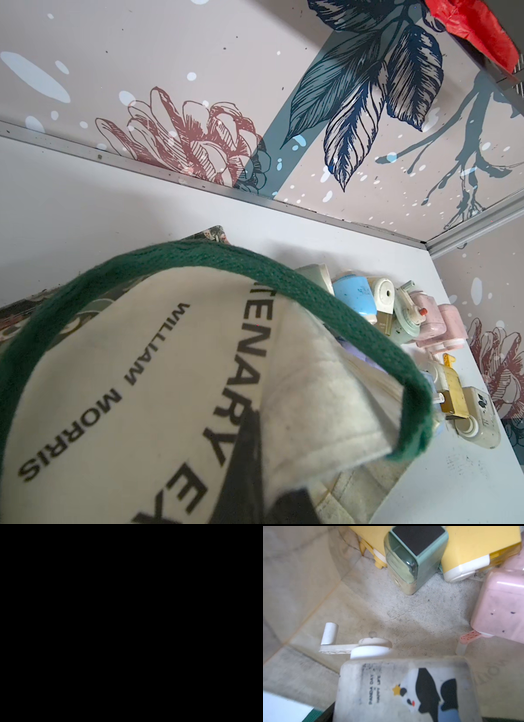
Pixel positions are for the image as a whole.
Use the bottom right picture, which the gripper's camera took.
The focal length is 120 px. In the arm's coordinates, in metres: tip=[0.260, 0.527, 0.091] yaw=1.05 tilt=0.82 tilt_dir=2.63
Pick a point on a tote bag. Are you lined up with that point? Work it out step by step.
Tote bag: pixel (397, 616)
Going straight down, the gripper lands at: (401, 697)
Offset right in the image ≈ -0.008 m
Offset up in the image ≈ 0.110 m
Image right, in the arm's axes = (cos(yaw), sin(yaw)) = (cos(1.05), sin(1.05)) = (0.498, 0.867)
Image up, in the arm's axes = (-sin(yaw), cos(yaw)) = (-0.867, 0.498)
Move = offset right × image right + offset up × image up = -0.008 × (0.498, 0.867) + 0.110 × (-0.867, 0.498) = (-0.099, 0.048) m
Goal = tip + move = (0.260, 0.527) + (-0.099, 0.048) = (0.161, 0.575) m
Length of the move = √((-0.099)² + 0.048²) = 0.110 m
Lined up (within 0.02 m)? 0.110 ≥ 0.02, so no
